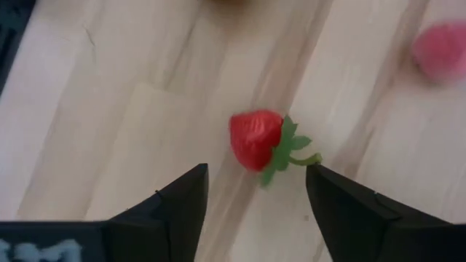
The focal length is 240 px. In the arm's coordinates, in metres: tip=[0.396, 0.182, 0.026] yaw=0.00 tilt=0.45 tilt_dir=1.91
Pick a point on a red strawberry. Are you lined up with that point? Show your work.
Red strawberry: at (256, 140)
Spot straight below the gripper: (257, 171)
Offset right in the image ≈ 0.000 m
Offset up in the image ≈ 0.015 m
Image right, in the arm's axes = (cos(yaw), sin(yaw)) = (cos(0.00), sin(0.00)) = (1.000, 0.000)
Image up, in the arm's axes = (-sin(yaw), cos(yaw)) = (0.000, 1.000)
Move = offset right * image right + offset up * image up = 0.000 * (1.000, 0.000) + 0.015 * (0.000, 1.000) = (0.000, 0.015) m
Goal = tip + move = (0.396, 0.182) + (0.000, 0.015) = (0.396, 0.197) m
Length of the move = sqrt(0.000^2 + 0.015^2) = 0.015 m
Lined up (within 0.02 m)? 0.015 < 0.02, so yes
